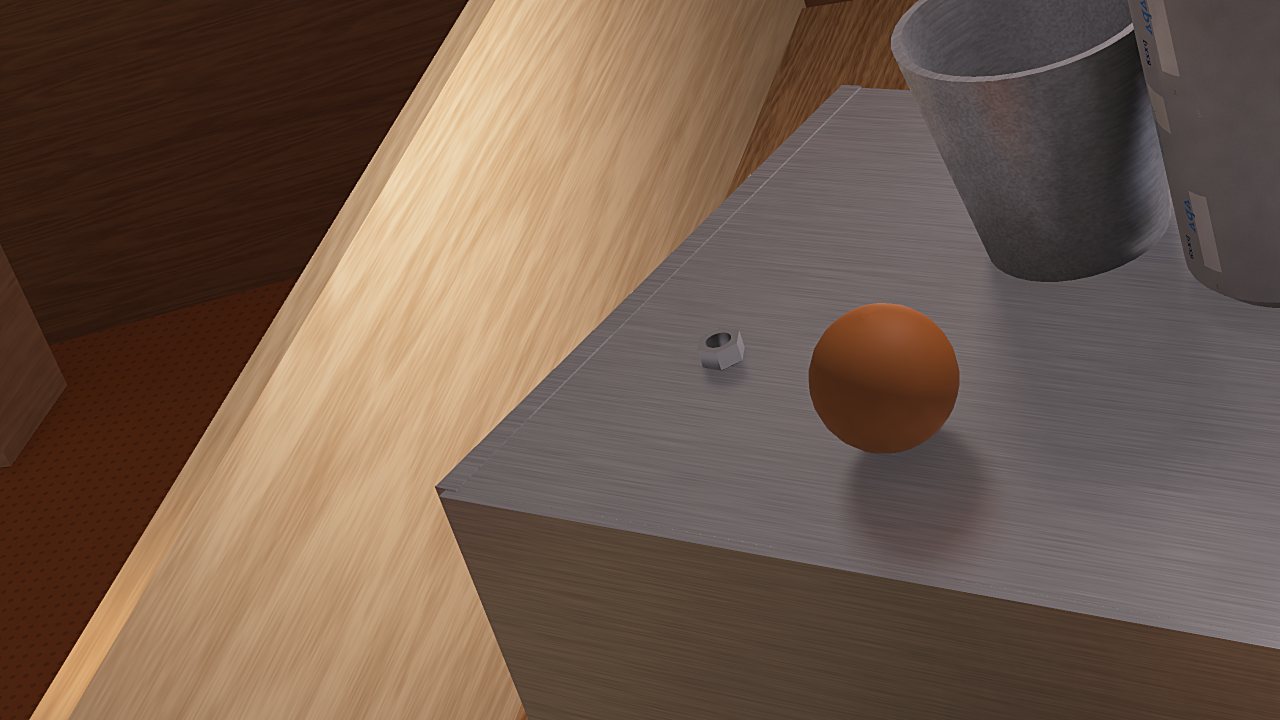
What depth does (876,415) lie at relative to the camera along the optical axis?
773 millimetres

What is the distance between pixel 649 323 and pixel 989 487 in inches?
6.59

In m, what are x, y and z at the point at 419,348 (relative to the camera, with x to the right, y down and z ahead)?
(-0.123, -0.006, 1.553)

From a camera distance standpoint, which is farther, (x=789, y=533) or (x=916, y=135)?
(x=916, y=135)

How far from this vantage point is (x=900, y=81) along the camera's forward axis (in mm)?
2163

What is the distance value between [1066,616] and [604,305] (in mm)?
1124

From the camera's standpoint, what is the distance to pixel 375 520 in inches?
58.22

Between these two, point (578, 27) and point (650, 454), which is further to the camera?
point (578, 27)

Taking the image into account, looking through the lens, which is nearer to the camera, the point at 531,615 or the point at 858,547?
the point at 858,547

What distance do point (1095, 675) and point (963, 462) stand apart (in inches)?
3.34

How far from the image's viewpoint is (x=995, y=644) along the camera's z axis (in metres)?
0.74

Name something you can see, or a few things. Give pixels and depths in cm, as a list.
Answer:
- ball [883,378]: 77.0 cm

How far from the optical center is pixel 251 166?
3789 millimetres

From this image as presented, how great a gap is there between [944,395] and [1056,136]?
3.55 inches

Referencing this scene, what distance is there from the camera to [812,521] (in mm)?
781

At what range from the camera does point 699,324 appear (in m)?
0.89

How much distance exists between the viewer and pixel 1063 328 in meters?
0.83

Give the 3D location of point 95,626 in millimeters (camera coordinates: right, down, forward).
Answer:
(-243, 119, 1240)
